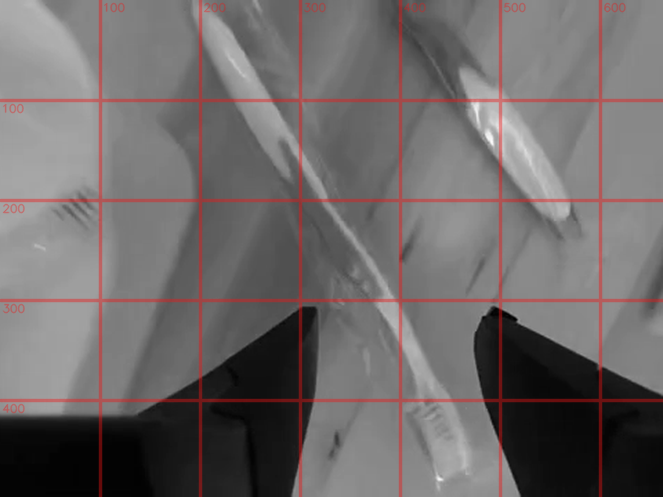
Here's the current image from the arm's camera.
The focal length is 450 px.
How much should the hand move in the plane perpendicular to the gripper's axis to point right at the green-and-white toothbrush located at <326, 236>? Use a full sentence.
In the plane normal to the approach direction, the tool must move to align with the green-and-white toothbrush located at <326, 236> by 20mm to the left and 7mm up.
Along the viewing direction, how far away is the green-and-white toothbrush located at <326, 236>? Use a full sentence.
From the lens, the green-and-white toothbrush located at <326, 236> is about 151mm away.
